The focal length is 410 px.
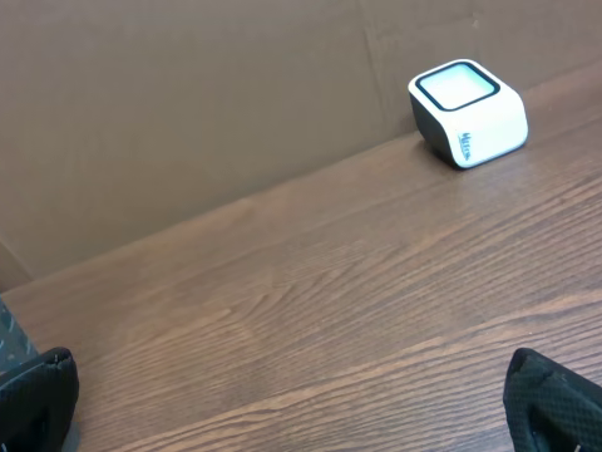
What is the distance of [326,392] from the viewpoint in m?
0.285

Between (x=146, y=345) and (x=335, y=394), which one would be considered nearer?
(x=335, y=394)

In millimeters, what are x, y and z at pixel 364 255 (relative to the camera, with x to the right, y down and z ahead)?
(61, 29, 400)

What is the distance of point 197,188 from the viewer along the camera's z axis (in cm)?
61.8

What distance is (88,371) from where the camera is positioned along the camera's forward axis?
1.295 feet

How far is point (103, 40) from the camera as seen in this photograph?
19.94 inches

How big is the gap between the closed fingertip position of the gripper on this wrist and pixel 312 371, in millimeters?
223

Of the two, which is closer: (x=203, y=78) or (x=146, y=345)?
(x=146, y=345)

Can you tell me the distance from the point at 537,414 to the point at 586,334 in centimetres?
22.1

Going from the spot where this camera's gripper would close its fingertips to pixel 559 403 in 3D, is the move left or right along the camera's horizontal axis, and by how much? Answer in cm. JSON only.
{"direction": "right", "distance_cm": 5.2}

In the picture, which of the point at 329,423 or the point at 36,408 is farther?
the point at 329,423

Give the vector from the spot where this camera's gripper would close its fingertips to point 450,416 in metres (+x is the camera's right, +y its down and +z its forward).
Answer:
(0.094, 0.079, 0.148)

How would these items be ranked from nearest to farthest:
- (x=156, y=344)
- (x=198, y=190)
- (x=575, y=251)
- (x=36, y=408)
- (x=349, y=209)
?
(x=36, y=408) < (x=575, y=251) < (x=156, y=344) < (x=349, y=209) < (x=198, y=190)

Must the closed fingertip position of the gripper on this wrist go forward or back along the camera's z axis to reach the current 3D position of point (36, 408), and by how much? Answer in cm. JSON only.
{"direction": "back", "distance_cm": 1.9}

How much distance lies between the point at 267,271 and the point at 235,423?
173mm

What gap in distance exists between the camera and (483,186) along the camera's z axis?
0.429m

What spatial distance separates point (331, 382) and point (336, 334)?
0.145 ft

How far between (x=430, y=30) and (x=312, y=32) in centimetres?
15.9

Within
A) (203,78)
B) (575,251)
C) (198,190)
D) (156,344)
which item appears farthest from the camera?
(198,190)

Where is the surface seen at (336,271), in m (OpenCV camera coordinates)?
(0.033, 0.044, 0.389)

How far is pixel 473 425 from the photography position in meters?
0.235

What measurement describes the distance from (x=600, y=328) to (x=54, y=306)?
596mm

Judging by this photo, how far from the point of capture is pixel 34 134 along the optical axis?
0.550 metres

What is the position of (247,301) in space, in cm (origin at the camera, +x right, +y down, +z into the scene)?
(-5.3, 7.5, 40.3)

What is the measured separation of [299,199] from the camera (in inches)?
21.69

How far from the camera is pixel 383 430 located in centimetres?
25.0

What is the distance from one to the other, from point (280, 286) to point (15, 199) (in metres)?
0.460
